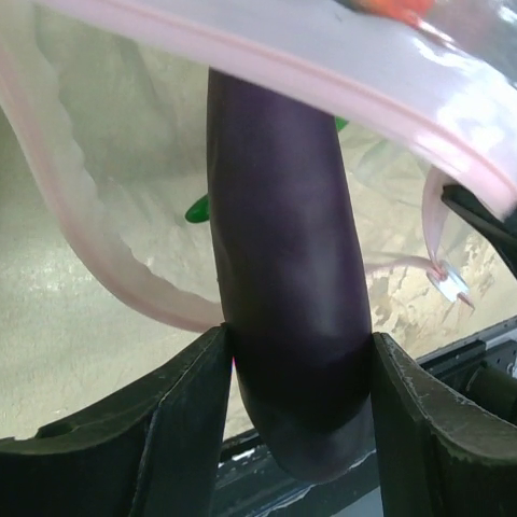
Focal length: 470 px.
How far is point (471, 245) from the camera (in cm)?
47.3
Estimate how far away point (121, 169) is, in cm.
23.0
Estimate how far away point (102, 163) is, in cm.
22.3
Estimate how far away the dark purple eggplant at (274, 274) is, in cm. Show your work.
Physical size ≈ 4.2 cm
Opposite edges: (219, 283), (362, 262)
Apparent size = sqrt((362 - 219)^2 + (283 - 262)^2) = 145 px
Depth = focal length * physical size / apparent size = 470 * 4.2 / 145 = 13.6 cm
